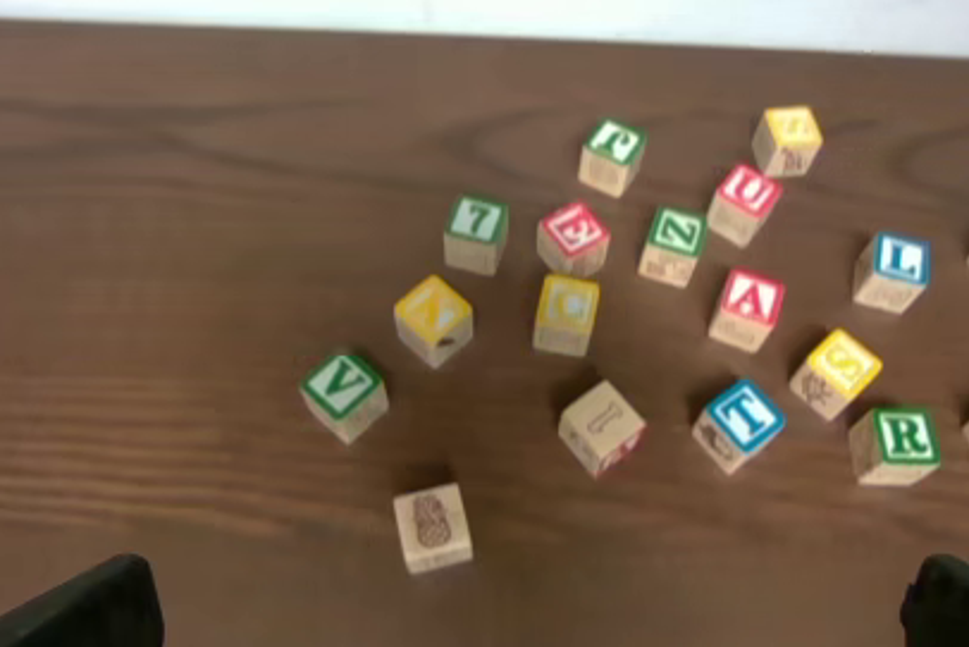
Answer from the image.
In the approach direction, what's the distance between the fingertips and the cube at (433, 313)?
Approximately 29.3 cm.

Lateral offset direction of the cube at (433, 313) relative to the TCP: left or right?
Left.

